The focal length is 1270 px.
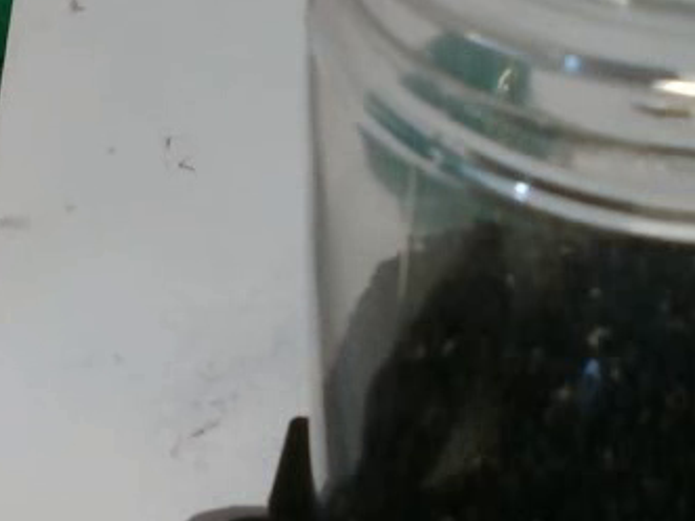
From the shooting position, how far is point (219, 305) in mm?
409

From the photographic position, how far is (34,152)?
51.1 cm

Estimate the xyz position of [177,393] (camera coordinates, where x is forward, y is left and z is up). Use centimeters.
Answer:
(39.4, 5.3, -4.2)

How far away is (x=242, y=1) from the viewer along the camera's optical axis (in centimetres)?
50.5

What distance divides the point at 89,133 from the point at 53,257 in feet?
0.20

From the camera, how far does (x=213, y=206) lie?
43.9 cm

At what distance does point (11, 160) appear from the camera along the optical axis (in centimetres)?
51.5

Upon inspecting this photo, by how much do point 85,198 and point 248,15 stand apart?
0.319ft

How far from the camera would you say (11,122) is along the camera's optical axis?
532 mm

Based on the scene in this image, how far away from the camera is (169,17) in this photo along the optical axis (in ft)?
1.72

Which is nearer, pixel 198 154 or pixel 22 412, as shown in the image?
pixel 22 412

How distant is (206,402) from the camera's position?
387 mm

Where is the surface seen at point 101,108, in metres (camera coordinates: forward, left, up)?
(0.508, 0.099, 0.062)

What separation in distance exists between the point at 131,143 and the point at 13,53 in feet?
0.38

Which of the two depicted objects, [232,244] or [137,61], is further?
[137,61]

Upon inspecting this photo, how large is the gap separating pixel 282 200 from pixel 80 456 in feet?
0.35

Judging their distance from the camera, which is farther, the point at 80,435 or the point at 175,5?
the point at 175,5
